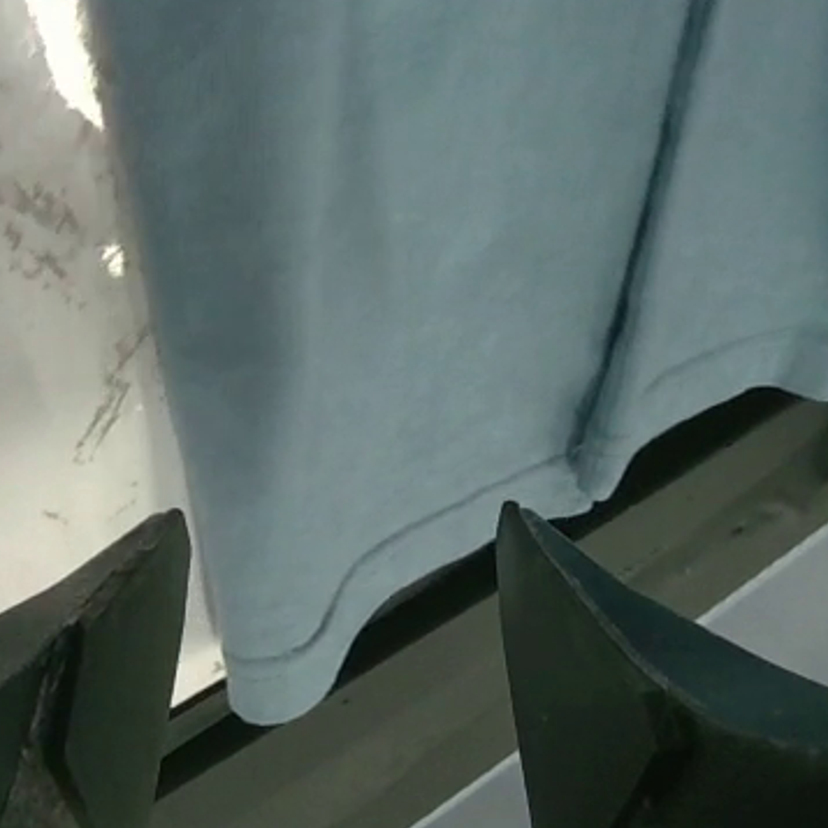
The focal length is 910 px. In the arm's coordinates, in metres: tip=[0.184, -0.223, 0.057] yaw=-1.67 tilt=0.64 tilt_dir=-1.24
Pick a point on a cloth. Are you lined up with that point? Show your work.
Cloth: at (502, 144)
Where the gripper would land if it went straight down: (218, 407)
Offset right in the image ≈ 0.073 m
Offset up in the image ≈ 0.036 m
Image right, in the arm's axes = (cos(yaw), sin(yaw)) = (cos(-1.67), sin(-1.67)) = (-0.099, -0.995)
Image up, in the arm's axes = (-sin(yaw), cos(yaw)) = (0.995, -0.099)
Move = offset right × image right + offset up × image up = 0.073 × (-0.099, -0.995) + 0.036 × (0.995, -0.099) = (0.029, -0.076) m
Target = tip + move = (0.184, -0.223) + (0.029, -0.076) = (0.213, -0.299) m
Length of the move = √(0.029² + (-0.076)²) = 0.081 m
Lined up (within 0.02 m)? 0.081 ≥ 0.02, so no
